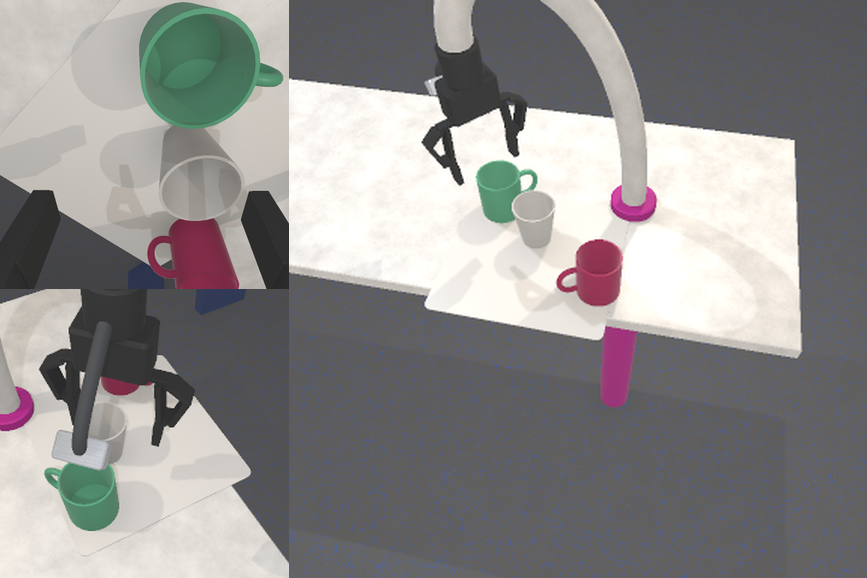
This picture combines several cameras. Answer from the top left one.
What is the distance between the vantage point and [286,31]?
23.7 cm

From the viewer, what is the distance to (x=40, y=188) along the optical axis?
328mm

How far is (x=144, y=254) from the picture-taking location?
1.334 feet

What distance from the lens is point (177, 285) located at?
0.30 m

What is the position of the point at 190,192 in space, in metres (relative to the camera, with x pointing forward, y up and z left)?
(0.266, -0.052, -0.049)

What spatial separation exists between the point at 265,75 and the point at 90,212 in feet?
0.91

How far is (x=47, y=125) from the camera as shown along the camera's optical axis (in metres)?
0.28

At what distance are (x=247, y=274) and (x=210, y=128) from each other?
32.1cm

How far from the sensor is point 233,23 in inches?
6.31

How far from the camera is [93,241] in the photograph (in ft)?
5.69

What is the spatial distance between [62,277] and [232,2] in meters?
2.19

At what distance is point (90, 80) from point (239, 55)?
143 mm

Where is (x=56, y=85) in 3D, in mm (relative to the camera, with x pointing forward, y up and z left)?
(258, 60, 90)

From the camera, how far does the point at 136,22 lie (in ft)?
0.75

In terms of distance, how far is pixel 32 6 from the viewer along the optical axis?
222 mm

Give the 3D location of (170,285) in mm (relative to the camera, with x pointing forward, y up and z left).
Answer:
(2049, -1151, -210)

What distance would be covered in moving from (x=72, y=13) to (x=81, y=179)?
0.19 m
